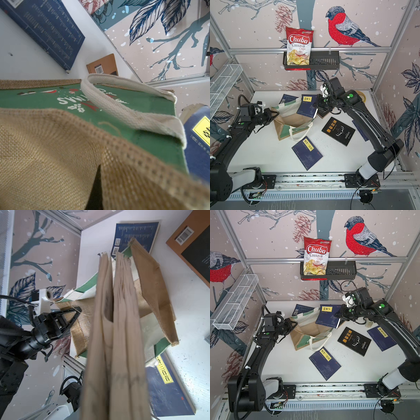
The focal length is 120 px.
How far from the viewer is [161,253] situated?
0.378m

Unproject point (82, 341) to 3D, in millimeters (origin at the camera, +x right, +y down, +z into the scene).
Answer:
(-61, 68, 333)

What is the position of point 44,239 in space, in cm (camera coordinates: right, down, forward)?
(-30.9, -36.3, 63.3)

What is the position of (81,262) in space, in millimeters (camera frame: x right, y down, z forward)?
(-136, -285, 699)

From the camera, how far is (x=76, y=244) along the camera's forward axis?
0.756m

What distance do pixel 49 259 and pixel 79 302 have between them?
1.535 feet

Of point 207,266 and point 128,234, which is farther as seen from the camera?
point 128,234

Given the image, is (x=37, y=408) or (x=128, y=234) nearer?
(x=128, y=234)

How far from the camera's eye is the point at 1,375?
1.011 ft

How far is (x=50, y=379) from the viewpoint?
76.5 centimetres

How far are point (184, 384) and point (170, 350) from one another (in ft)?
0.303

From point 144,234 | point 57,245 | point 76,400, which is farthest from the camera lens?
point 57,245

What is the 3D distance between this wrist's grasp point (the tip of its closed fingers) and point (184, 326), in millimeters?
324

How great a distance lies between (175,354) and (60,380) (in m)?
0.754

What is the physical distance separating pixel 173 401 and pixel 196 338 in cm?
18.6

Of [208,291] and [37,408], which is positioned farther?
[37,408]

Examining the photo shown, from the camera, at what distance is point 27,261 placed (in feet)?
1.971

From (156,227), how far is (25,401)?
0.983m

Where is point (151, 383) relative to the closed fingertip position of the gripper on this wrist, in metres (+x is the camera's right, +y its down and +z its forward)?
(0.148, 0.164, 0.288)

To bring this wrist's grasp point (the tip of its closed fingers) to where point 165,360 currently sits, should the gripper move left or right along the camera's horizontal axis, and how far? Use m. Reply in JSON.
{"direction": "right", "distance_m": 0.180}

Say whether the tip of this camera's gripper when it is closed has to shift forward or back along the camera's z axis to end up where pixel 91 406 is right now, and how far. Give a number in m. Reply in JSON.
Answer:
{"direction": "back", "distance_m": 0.049}

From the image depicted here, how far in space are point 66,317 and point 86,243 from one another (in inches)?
19.56

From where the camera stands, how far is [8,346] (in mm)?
309

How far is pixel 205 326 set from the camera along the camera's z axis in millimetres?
293

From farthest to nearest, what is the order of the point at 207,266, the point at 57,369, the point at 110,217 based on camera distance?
the point at 57,369
the point at 110,217
the point at 207,266

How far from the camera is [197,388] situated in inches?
11.92

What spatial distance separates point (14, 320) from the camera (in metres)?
0.599
